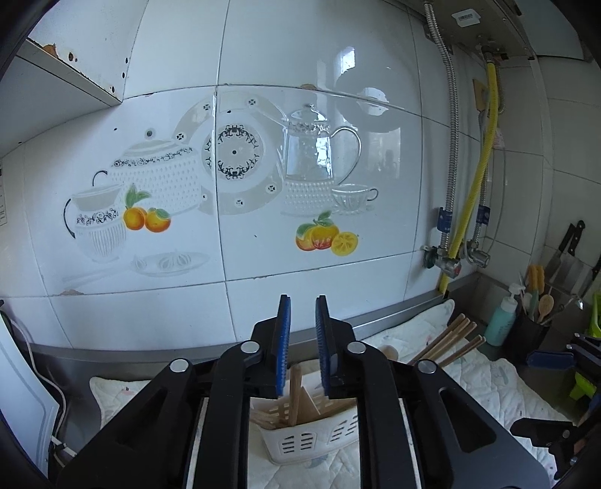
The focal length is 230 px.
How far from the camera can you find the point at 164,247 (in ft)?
0.825

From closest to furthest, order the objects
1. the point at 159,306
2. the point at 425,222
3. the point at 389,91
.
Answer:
1. the point at 159,306
2. the point at 389,91
3. the point at 425,222

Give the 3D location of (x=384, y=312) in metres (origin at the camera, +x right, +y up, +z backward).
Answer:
(0.155, -0.130, -0.409)

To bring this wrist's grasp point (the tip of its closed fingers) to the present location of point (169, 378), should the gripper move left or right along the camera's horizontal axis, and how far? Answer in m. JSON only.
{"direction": "left", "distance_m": 0.044}

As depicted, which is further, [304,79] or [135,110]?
[304,79]

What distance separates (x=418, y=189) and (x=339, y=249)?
0.599 feet

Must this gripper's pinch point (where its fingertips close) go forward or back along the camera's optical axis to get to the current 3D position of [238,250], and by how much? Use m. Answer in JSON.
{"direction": "forward", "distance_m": 0.158}

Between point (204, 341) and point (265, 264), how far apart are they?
0.158m

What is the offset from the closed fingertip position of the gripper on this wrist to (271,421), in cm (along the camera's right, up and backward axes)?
(-3.0, -13.6, -4.3)

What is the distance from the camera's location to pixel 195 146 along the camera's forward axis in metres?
0.231

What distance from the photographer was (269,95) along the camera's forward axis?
0.240 meters

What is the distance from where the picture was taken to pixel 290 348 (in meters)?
0.338

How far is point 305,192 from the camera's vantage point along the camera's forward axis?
11.67 inches

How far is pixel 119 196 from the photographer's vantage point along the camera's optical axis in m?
0.211

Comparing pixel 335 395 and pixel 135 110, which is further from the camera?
pixel 135 110

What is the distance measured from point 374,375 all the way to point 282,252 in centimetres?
25.4

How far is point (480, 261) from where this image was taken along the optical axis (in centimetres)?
39.9

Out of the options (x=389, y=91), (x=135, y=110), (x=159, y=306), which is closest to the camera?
(x=135, y=110)

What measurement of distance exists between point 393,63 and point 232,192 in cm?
33.3

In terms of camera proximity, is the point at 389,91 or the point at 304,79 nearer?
the point at 304,79

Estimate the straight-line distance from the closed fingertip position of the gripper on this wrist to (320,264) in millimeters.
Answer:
209

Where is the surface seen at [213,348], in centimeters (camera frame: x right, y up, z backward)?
(-13.7, -16.0, -31.2)

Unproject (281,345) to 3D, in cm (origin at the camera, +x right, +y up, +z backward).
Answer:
(-0.8, -3.9, -8.4)

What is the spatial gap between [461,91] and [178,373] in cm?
61.8

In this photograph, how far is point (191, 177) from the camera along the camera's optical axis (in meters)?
0.240

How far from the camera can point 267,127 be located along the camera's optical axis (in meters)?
0.253

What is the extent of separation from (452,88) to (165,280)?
532 millimetres
